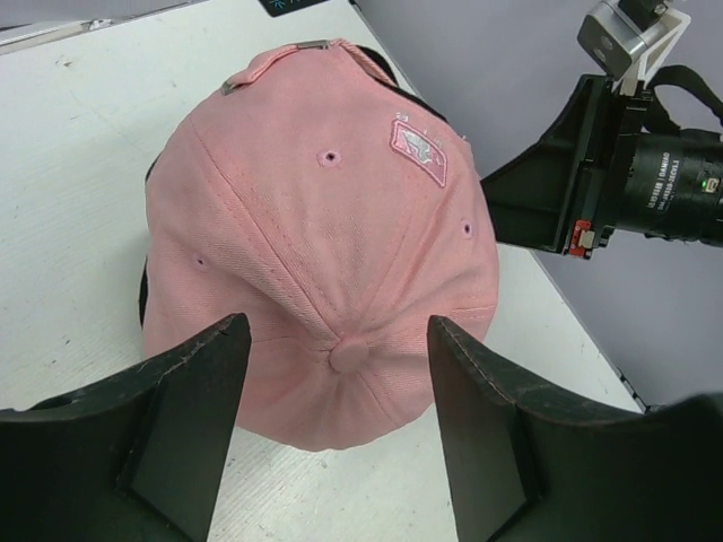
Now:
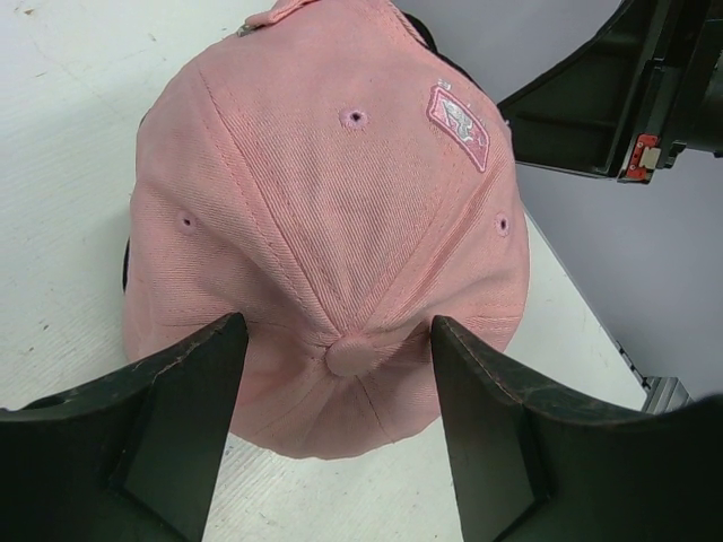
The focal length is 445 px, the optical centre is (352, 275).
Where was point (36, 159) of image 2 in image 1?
[67, 191]
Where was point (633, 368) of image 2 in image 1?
[635, 396]
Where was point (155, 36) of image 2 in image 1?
[175, 83]
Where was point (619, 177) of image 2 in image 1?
moved
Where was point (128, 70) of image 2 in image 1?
[150, 112]
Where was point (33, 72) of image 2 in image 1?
[68, 116]
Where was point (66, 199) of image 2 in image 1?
[91, 226]
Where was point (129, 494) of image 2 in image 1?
on the gripper
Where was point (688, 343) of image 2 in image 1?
[688, 370]
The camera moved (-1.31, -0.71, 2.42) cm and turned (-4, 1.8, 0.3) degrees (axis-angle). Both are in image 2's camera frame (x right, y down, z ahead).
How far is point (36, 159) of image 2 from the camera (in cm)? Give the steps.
Match in image 1: (67, 191)
Lens distortion: small
Corrected for the turn = (67, 191) rotated by (4, -1.8, -0.3) degrees = (42, 158)
Parallax in x = 42 − 36 = 6 px, too small to triangulate
Depth by eye ≈ 30.1 cm
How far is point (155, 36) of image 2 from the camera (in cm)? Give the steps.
Match in image 1: (175, 83)
Lens distortion: small
Corrected for the turn = (175, 83) rotated by (4, -1.8, -0.3) degrees = (151, 43)
Parallax in y = 43 − 36 = 7 px, too small to triangulate
Depth by eye ≈ 35.9 cm
